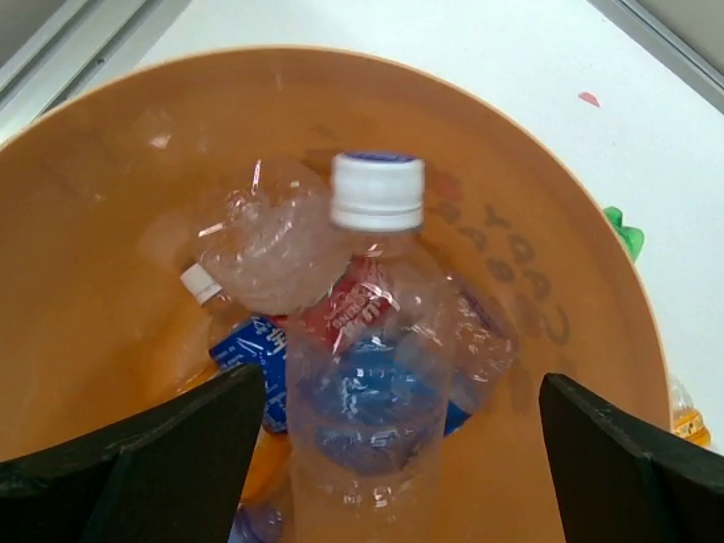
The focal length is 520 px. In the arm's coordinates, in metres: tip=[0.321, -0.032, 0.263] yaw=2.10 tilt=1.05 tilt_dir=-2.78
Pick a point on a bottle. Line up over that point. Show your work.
Bottle: at (372, 345)
Going straight down, the gripper lands at: (350, 386)
Gap right in the picture ≈ 0.008 m
Gap up in the picture ≈ 0.018 m
Picture right, in the arm's axes = (cos(yaw), sin(yaw)) = (cos(2.10), sin(2.10)) = (-0.505, 0.863)
Picture up, in the arm's axes = (-sin(yaw), cos(yaw)) = (-0.863, -0.505)
Move = gap right × picture right + gap up × picture up = 0.008 × (-0.505, 0.863) + 0.018 × (-0.863, -0.505) = (-0.020, -0.002) m
Target = tip + move = (0.321, -0.032) + (-0.020, -0.002) = (0.301, -0.034) m
Length of the move = √((-0.020)² + (-0.002)²) = 0.02010 m
Lined up before the move (within 0.02 m)? 0.02010 ≥ 0.02, so no
